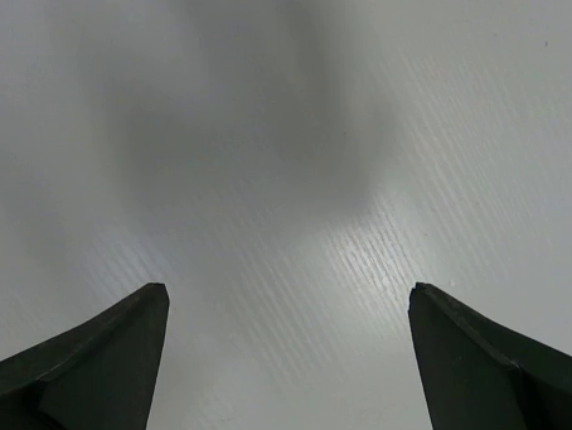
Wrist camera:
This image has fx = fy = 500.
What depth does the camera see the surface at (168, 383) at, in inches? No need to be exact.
~10 inches
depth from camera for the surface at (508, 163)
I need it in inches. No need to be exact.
~9 inches
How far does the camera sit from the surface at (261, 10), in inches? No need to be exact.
~9 inches
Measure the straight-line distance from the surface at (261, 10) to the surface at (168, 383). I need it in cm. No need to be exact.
~19 centimetres
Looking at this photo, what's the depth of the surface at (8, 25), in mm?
~221 millimetres
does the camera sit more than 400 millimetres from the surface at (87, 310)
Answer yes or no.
no
